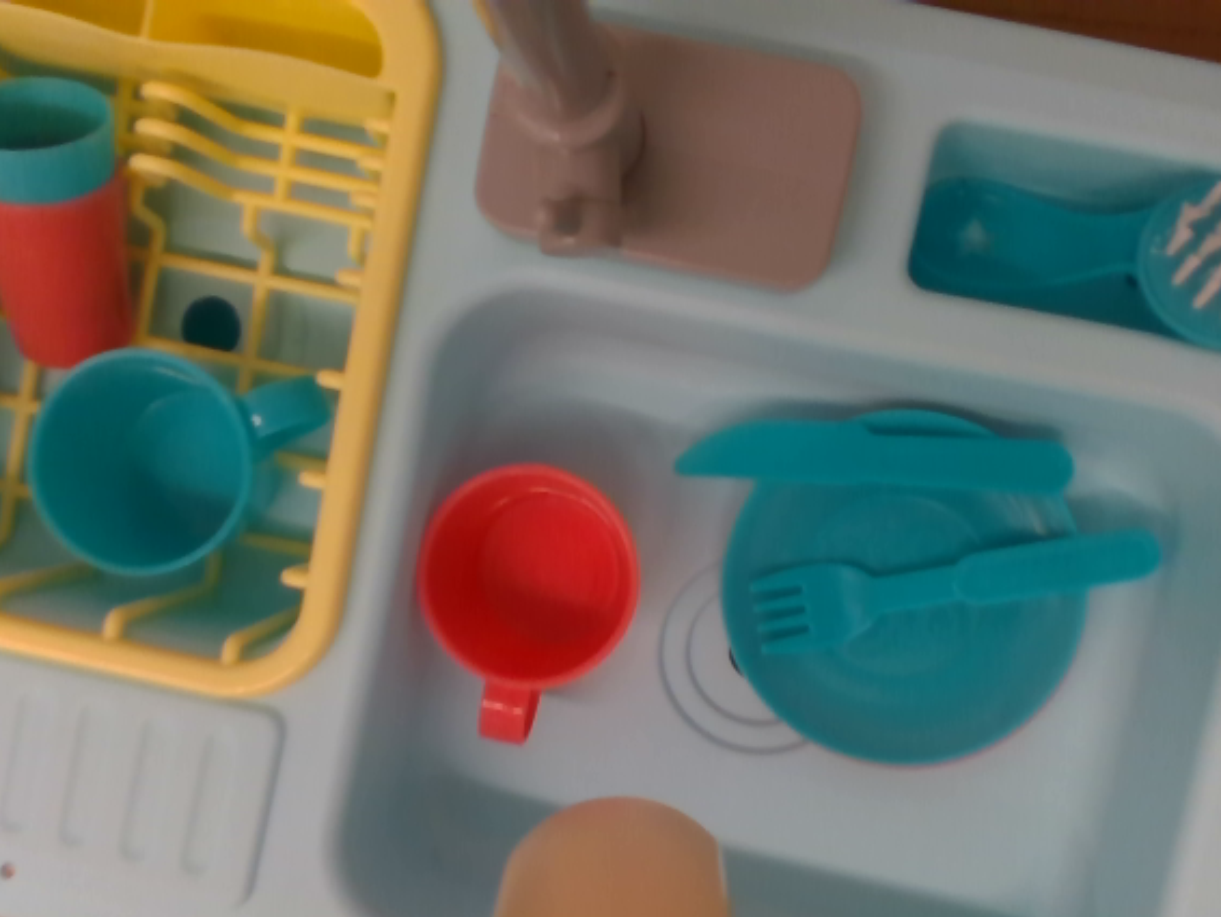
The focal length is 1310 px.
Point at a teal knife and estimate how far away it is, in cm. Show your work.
Position in the image: (766, 452)
Edge pixels: (694, 446), (1071, 463)
Size in pixels = √((1071 - 694)² + (463 - 446)²) = 377 px
Real size ≈ 10.1 cm
Depth = focal length × real size / size in pixels = 1310 × 10.1 / 377 = 35.1 cm
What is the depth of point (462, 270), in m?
0.322
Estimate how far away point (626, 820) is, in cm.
16.4
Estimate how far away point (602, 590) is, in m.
0.380
